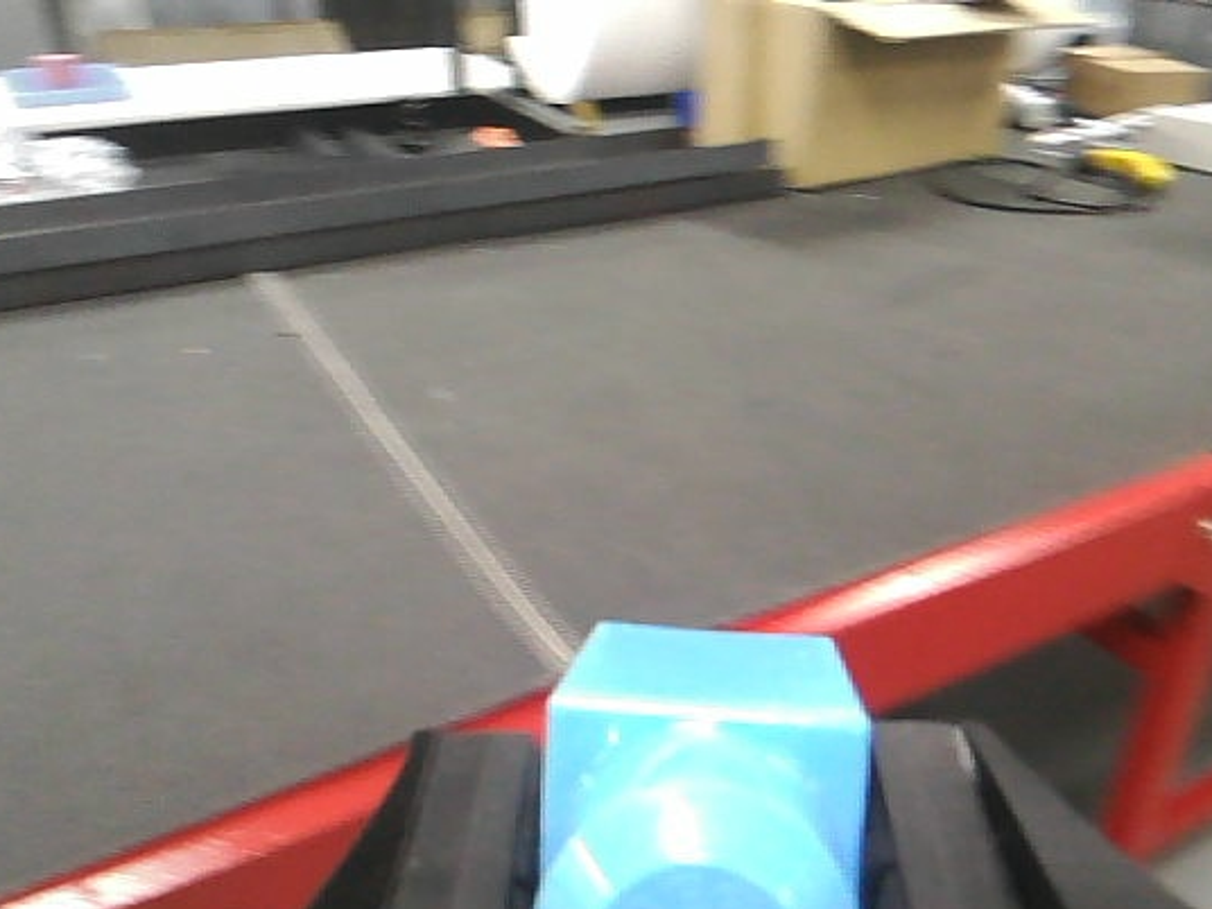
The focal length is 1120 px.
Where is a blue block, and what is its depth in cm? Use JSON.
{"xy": [699, 724], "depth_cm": 10.5}
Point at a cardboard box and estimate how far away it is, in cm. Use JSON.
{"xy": [876, 82], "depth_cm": 161.7}
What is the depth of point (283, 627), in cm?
73.6
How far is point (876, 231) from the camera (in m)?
1.48
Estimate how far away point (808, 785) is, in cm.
10.2
